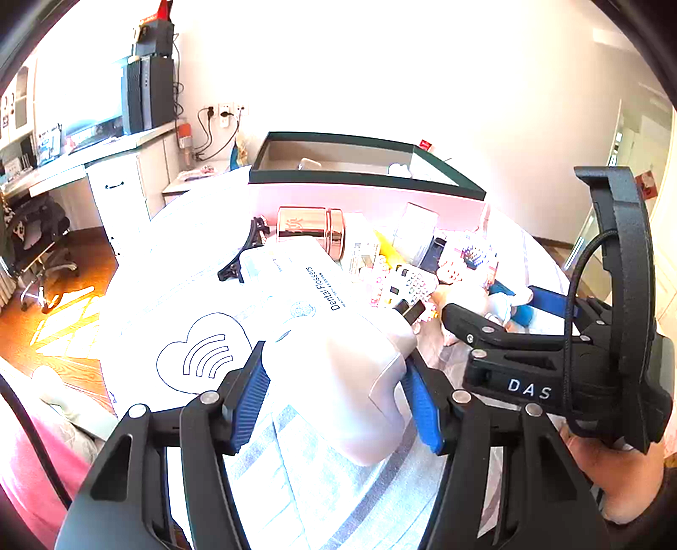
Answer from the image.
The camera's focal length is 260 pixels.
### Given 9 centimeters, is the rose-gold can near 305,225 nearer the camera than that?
nope

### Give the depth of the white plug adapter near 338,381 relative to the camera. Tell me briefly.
7.6 centimeters, roughly.

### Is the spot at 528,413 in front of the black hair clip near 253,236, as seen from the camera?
yep

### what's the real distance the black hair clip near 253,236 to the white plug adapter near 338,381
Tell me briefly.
Roughly 17.9 centimeters in a straight line.

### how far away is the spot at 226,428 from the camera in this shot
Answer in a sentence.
Its depth is about 6.5 centimeters.

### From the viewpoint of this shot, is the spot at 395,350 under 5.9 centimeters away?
nope

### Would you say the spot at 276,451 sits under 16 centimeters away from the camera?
yep

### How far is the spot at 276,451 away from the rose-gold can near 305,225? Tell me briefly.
approx 15.7 centimeters

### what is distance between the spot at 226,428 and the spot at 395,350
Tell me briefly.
6.2 centimeters or so.

